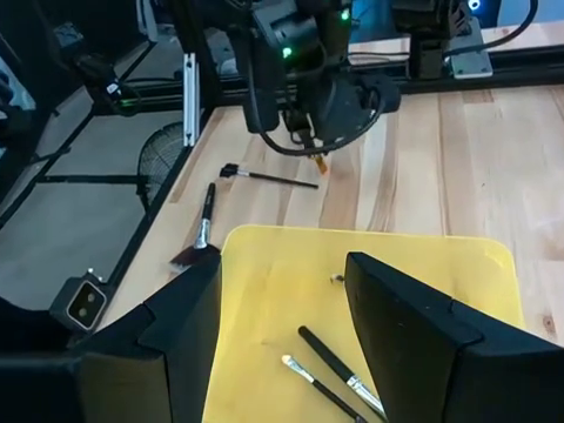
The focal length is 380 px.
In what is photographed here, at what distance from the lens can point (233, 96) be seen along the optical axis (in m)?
0.684

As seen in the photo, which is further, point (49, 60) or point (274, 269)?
point (49, 60)

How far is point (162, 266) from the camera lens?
467 mm

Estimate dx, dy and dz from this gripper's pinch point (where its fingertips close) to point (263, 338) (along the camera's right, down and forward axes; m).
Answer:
(-0.021, 0.109, 0.271)

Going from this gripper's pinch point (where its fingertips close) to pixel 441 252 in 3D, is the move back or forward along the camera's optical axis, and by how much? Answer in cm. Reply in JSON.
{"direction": "forward", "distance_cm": 24.3}

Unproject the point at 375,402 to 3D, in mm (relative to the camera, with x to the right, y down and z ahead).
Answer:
(76, 156, 318)

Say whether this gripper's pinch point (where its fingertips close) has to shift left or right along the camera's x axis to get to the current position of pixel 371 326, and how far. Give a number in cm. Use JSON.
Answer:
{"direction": "right", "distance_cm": 2.0}

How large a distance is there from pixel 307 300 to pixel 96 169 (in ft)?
6.938

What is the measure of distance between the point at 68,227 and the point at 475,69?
1.907 metres

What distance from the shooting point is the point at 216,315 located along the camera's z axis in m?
0.094

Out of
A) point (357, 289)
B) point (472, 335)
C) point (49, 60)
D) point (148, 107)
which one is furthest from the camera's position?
point (49, 60)

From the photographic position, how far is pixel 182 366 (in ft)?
0.221

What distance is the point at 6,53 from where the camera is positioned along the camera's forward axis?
7.562 ft

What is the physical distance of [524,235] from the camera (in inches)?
15.92

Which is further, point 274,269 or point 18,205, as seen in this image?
point 18,205

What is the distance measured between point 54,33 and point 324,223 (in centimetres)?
59.3

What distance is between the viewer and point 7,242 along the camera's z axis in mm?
1885

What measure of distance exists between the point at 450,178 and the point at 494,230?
8.8cm

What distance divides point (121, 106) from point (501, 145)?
674 mm

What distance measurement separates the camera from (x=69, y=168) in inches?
88.02

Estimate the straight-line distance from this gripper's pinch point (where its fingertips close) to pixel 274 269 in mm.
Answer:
325

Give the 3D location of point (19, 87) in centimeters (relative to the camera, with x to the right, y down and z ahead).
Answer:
(-172.5, -81.5, 237.0)

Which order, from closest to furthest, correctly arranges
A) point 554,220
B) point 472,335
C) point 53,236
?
point 472,335 < point 554,220 < point 53,236

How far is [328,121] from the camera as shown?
403mm

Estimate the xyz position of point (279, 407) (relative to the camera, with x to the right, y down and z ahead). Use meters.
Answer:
(-0.003, 0.171, 0.336)

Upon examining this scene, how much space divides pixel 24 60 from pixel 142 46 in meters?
1.007
